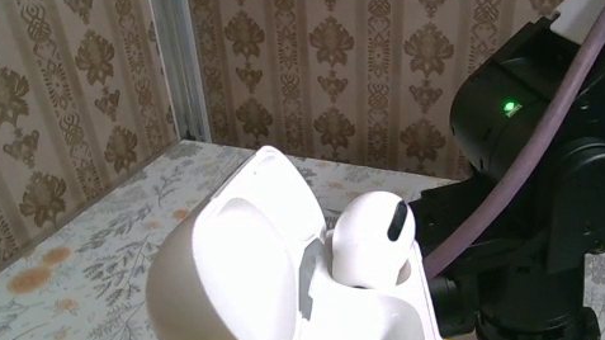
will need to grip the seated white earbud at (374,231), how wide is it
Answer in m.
I'd say 0.016m.
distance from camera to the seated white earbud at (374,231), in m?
It's about 0.086m away.
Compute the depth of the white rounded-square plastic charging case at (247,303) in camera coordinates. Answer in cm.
5.7cm, roughly.
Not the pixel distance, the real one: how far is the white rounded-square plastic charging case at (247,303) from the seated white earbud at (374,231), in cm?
About 3.3cm.
